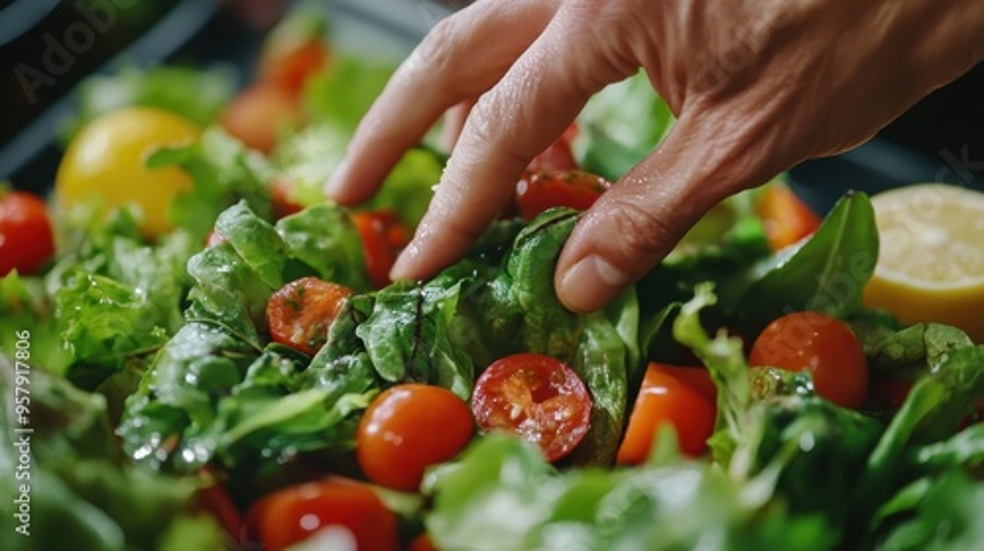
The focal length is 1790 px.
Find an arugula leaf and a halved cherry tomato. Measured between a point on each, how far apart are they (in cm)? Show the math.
Arugula leaf: at (815, 270), depth: about 49.0 cm
Halved cherry tomato: at (534, 402), depth: about 44.0 cm
Offset across the image: about 8.5 cm
Depth offset = 49.0 - 44.0 = 5.0 cm
Total distance = sqrt(offset across the image^2 + depth offset^2) = sqrt(8.5^2 + 5.0^2) = 9.9 cm
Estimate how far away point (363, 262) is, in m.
0.50
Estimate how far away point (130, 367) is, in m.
0.47
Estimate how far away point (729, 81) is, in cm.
44.8
